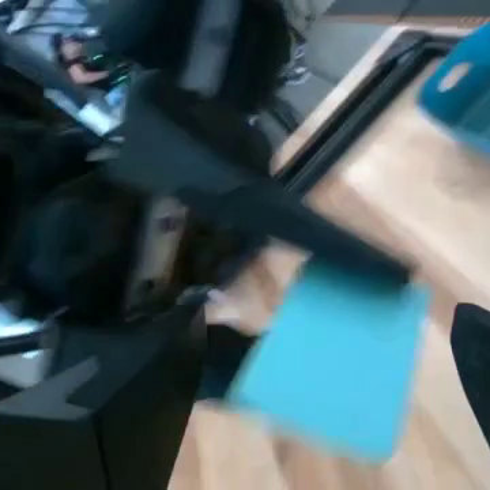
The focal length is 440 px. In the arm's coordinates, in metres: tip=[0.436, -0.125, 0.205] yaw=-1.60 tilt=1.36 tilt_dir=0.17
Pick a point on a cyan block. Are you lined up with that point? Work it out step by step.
Cyan block: pixel (331, 360)
Going straight down, the gripper lands at: (332, 324)
Error right in the image: about 0.006 m
Error up in the image: about -0.019 m
Image right, in the arm's axes = (cos(yaw), sin(yaw)) = (cos(-1.60), sin(-1.60)) = (-0.029, -1.000)
Image up, in the arm's axes = (-sin(yaw), cos(yaw)) = (1.000, -0.029)
Move = error right * image right + error up * image up = 0.006 * (-0.029, -1.000) + (-0.019) * (1.000, -0.029) = (-0.019, -0.005) m
Goal = tip + move = (0.436, -0.125) + (-0.019, -0.005) = (0.417, -0.130) m
Distance to move = sqrt((-0.019)^2 + (-0.005)^2) = 0.01965 m
Lined up (within 0.02 m)? 0.01965 < 0.02, so yes
